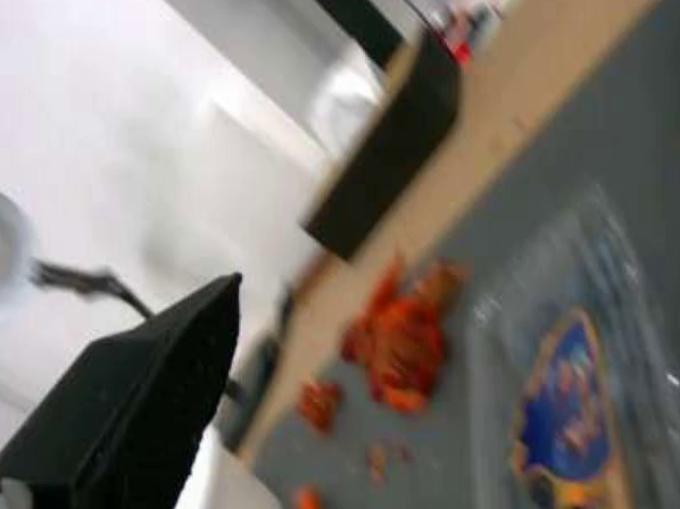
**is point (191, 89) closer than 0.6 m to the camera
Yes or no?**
No

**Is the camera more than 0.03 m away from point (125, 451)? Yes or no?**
Yes

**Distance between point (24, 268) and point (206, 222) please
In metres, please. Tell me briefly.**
~0.31 m

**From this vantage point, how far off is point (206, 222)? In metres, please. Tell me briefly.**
Close to 0.94 m.

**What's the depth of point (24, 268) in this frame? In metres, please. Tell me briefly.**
Approximately 0.66 m.

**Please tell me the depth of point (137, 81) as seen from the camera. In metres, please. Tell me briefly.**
The depth is 0.81 m.

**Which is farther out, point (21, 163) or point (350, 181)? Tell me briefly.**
The more distant is point (21, 163).

